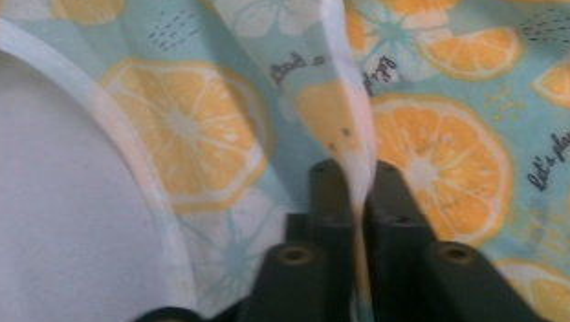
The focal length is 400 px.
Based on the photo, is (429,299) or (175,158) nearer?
(429,299)

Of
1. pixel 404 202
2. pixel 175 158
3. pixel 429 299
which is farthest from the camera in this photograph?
pixel 175 158

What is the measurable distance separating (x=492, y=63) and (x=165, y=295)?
0.356 feet

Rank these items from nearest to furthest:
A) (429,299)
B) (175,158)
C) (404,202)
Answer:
1. (429,299)
2. (404,202)
3. (175,158)

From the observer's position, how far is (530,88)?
122 millimetres

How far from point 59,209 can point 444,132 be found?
0.350ft

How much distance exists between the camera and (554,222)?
108 mm

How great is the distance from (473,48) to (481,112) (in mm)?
20

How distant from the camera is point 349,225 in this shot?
0.078m

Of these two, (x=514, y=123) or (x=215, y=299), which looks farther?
(x=514, y=123)

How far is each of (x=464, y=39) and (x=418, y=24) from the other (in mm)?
14

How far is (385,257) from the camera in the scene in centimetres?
7.6

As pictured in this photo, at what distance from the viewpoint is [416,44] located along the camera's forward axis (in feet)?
0.375

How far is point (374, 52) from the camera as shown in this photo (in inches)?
4.51

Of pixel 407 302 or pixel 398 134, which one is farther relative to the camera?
pixel 398 134

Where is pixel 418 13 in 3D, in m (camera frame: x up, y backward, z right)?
(0.045, -0.120, 0.041)

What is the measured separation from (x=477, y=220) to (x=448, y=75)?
1.66 inches

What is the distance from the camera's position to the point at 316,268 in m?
0.067

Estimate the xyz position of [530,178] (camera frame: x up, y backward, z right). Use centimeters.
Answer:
(-0.5, -11.3, 7.3)

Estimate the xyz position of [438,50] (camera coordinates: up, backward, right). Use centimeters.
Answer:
(3.2, -11.3, 4.5)

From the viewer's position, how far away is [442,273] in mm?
63

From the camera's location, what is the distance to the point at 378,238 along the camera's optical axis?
0.077 m

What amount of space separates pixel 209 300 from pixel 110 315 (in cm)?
2.2
